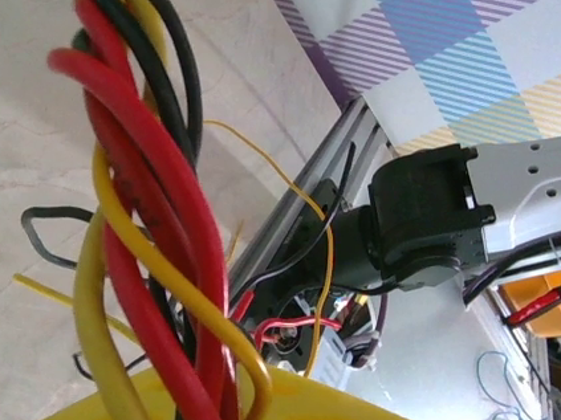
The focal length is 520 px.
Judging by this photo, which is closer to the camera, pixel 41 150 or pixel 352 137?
pixel 41 150

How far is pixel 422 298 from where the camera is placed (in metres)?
0.626

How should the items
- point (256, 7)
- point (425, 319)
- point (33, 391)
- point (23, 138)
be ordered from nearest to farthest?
point (33, 391) < point (23, 138) < point (256, 7) < point (425, 319)

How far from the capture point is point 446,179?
370 mm

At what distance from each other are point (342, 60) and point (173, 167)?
0.658m

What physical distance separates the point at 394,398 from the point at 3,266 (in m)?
0.380

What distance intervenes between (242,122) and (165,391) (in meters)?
0.389

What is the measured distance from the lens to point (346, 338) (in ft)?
1.542

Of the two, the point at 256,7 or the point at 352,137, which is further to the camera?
the point at 352,137

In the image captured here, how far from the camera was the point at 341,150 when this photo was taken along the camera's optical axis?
59.4 cm

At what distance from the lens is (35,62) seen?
11.53 inches

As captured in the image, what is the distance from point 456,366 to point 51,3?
570mm

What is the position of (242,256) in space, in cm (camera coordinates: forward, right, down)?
(39.1, -2.9, 3.4)

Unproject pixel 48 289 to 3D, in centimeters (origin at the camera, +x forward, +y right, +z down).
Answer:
(25.4, -11.8, 4.1)

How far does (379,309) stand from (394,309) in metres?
0.052

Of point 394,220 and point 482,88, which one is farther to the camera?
point 482,88

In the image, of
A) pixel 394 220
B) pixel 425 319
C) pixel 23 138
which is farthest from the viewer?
pixel 425 319

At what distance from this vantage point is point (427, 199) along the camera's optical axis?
365 millimetres

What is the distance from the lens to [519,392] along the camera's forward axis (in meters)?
0.780

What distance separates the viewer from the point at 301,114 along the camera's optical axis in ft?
1.792

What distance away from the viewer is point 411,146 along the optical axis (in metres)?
0.718

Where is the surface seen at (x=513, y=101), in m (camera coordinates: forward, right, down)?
(0.649, 0.275, -0.130)

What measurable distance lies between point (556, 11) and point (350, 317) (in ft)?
1.319
